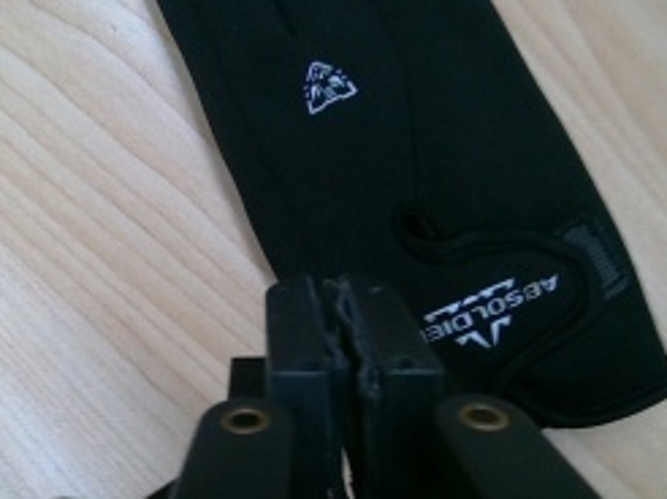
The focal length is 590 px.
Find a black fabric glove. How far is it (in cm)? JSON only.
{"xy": [410, 177], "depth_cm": 17.3}
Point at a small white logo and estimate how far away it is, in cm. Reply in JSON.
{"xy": [329, 85], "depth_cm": 17.1}
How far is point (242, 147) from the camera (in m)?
0.170
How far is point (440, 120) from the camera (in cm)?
17.6
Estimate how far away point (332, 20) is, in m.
0.173
